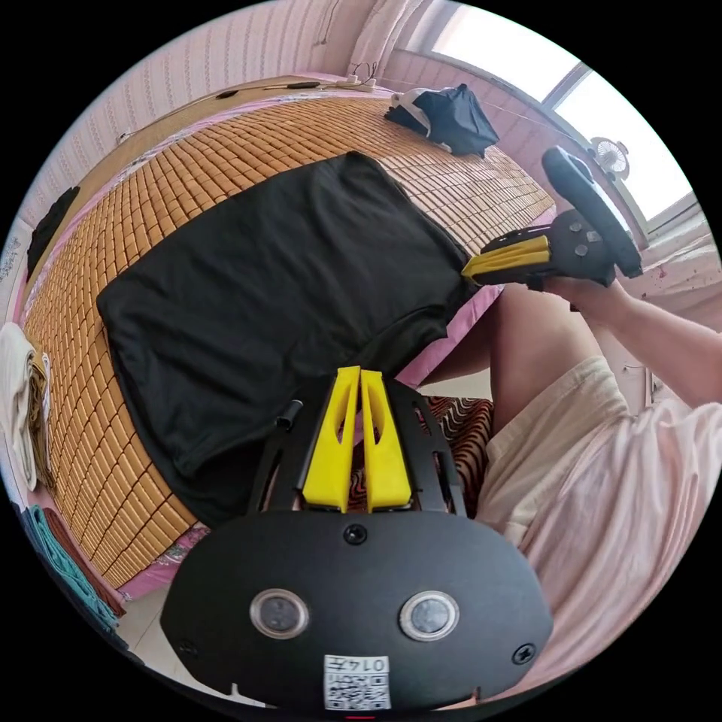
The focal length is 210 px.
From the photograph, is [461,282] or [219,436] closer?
[219,436]

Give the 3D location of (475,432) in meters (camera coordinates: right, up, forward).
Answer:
(0.147, -0.086, 0.248)

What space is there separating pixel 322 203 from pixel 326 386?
264 millimetres

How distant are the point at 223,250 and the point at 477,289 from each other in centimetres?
35.2

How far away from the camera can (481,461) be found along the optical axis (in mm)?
236

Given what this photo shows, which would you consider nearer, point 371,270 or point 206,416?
point 206,416

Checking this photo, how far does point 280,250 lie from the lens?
214 millimetres

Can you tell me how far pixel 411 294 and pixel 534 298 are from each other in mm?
245

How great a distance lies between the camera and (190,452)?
16.4 cm

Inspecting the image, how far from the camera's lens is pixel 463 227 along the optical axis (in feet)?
0.988

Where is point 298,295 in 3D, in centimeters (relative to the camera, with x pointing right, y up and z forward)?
(-7.0, 7.7, 21.2)

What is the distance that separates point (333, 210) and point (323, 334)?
173mm

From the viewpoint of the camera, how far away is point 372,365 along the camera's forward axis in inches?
8.72

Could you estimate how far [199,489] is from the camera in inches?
6.32

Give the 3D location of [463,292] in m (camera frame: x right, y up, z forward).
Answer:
(0.138, 0.104, 0.264)

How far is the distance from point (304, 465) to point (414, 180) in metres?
0.474

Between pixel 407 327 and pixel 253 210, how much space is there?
0.255 metres

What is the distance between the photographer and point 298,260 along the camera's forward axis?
0.216 m

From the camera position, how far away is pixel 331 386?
10.4 cm

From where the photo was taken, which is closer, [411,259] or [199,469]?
[199,469]

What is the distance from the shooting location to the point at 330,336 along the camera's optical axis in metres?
0.214
